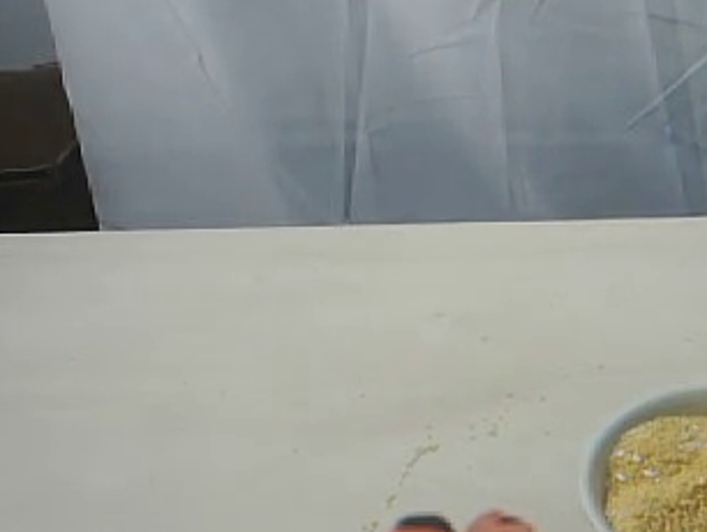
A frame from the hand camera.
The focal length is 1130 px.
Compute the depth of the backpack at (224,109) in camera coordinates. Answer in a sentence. The camera can't see the backpack from here.
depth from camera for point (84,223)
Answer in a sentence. The depth at point (84,223) is 38.6 inches.
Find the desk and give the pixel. (65,486)
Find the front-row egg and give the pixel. This image doesn't seem to have a front-row egg in it.
